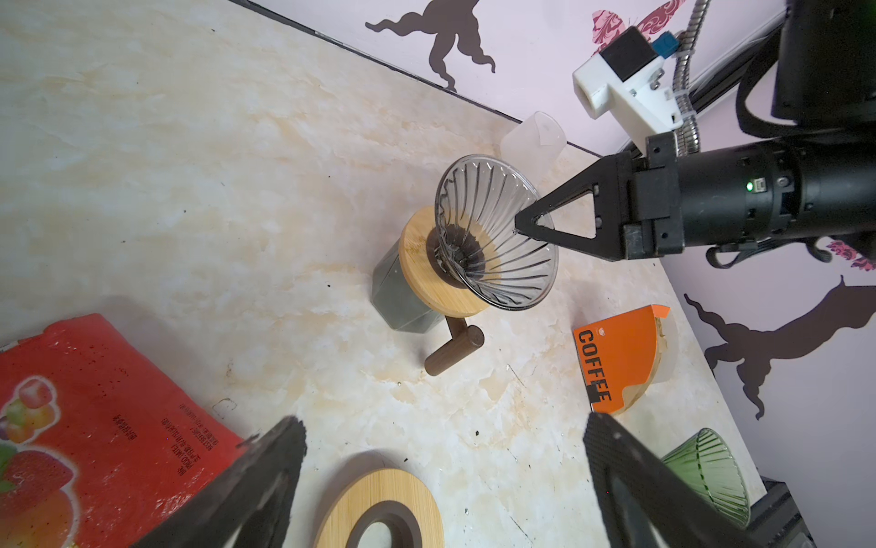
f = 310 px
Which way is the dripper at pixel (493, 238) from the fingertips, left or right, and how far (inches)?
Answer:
1.8 inches right or so.
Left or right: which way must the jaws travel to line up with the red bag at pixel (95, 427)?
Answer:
Hmm, left.
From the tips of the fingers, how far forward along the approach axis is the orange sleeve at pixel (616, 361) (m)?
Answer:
0.240 metres ahead.
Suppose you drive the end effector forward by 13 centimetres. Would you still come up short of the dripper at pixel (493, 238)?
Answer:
Yes
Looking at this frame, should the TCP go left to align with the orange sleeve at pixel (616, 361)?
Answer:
No
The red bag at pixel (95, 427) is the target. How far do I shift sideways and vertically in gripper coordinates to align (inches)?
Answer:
The sideways and vertical offset from the gripper's axis to the red bag at pixel (95, 427) is 7.4 inches left and 2.4 inches down.
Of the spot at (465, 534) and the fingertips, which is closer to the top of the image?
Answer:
The fingertips are closer to the top edge than the spot at (465, 534).
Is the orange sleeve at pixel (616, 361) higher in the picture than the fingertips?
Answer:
Yes.
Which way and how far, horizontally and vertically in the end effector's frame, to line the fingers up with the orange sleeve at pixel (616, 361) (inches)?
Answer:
Move the gripper 9.1 inches right and 8.0 inches down.
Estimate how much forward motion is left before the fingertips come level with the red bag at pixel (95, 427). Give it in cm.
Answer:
Something like 5.0 centimetres.
